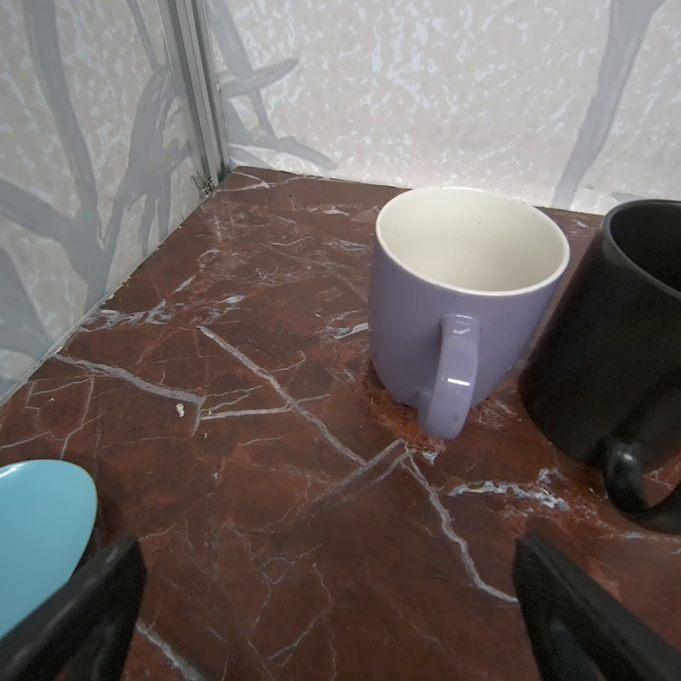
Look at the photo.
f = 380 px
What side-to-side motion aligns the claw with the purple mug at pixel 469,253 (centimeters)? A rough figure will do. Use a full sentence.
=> Centering the tool tip on the purple mug at pixel 469,253 calls for a sideways translation of 8 cm to the right.
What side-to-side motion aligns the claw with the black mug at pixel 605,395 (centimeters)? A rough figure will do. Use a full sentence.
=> Centering the tool tip on the black mug at pixel 605,395 calls for a sideways translation of 12 cm to the right.
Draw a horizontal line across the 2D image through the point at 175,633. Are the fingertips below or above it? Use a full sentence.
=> The fingertips appear above the point at 175,633 in the 2D image.
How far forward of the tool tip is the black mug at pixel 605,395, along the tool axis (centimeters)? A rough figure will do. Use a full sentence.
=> The forward distance from the fingertips along the gripper's axis to the black mug at pixel 605,395 is 8 cm.
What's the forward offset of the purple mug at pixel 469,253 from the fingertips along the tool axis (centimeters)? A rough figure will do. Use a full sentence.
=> Counting only the direction the gripper points, the purple mug at pixel 469,253 is ahead of the jaw tips by 16 cm.
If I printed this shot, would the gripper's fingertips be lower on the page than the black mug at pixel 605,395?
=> Yes.
